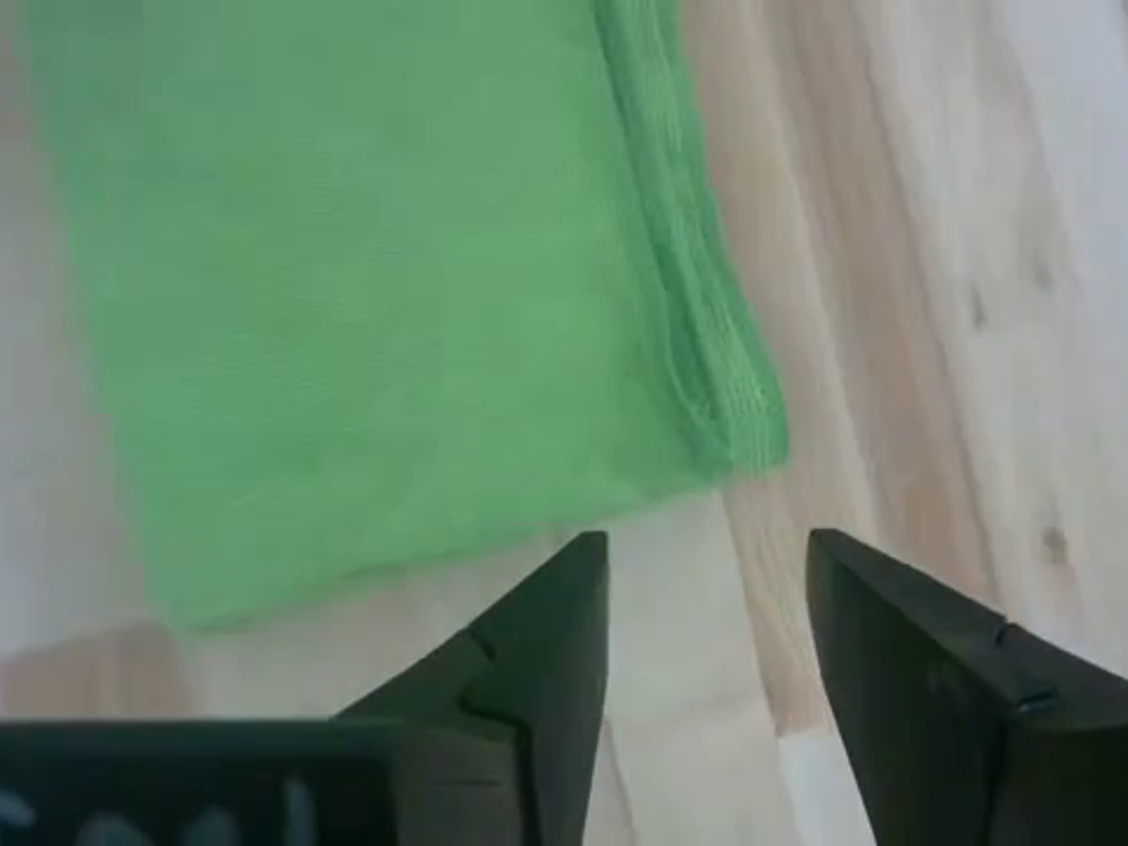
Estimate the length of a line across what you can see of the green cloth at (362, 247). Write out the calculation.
Actual span ~ 16.2 cm
Edges: (86, 321), (701, 158)
Apparent span = sqrt((701 - 86)**2 + (321 - 158)**2) = 636 px
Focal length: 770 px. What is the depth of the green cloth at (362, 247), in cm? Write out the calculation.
Depth = focal length * actual span / apparent span = 770 * 16.2 / 636 = 19.6 cm
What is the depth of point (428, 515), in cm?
19.2
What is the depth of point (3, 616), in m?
0.170
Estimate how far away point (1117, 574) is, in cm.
23.5
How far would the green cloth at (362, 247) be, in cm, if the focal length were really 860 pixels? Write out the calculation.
Depth = focal length * actual span / apparent span = 860 * 16.2 / 636 = 21.9 cm
